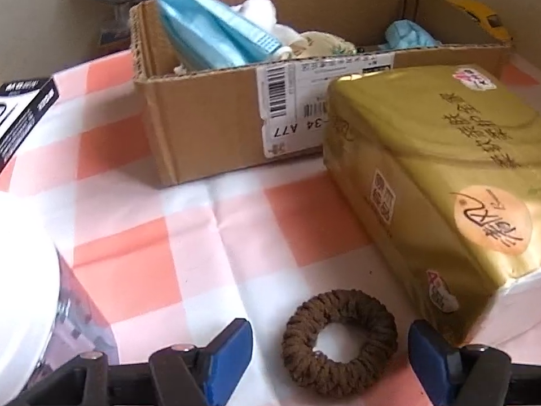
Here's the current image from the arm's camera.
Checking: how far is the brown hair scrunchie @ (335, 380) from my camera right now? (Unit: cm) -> About 15.0 cm
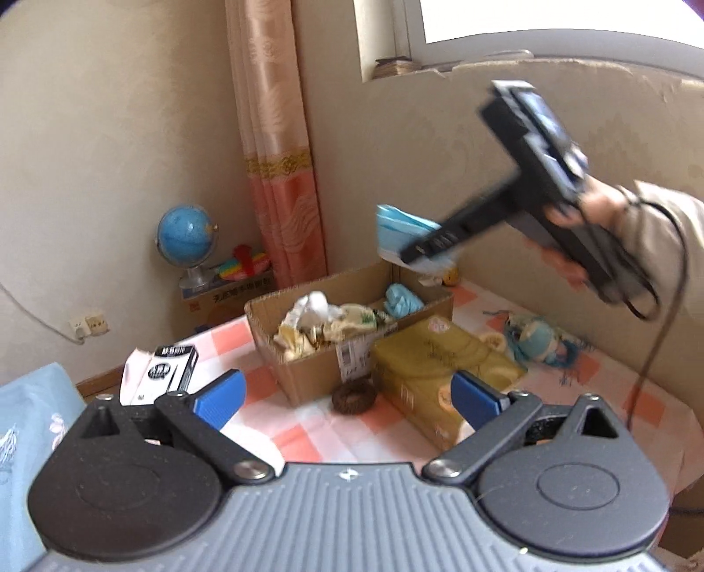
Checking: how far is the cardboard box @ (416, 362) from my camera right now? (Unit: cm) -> About 30.1 cm
